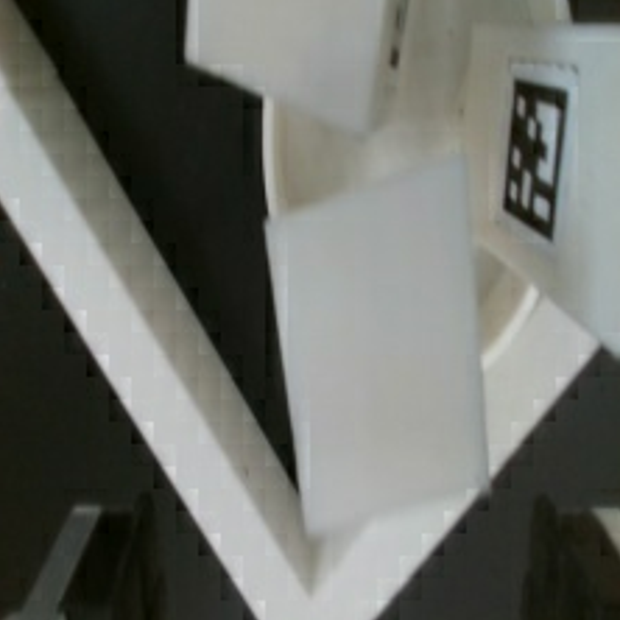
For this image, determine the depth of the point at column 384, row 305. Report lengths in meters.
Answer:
0.079 m
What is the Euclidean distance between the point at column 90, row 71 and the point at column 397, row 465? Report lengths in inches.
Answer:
6.1 in
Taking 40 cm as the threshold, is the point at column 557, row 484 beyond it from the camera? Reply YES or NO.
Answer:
NO
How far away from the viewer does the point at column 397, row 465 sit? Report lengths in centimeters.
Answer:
8.5 cm
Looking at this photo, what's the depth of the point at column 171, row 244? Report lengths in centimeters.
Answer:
18.7 cm
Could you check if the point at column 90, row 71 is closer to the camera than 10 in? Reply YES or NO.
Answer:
YES
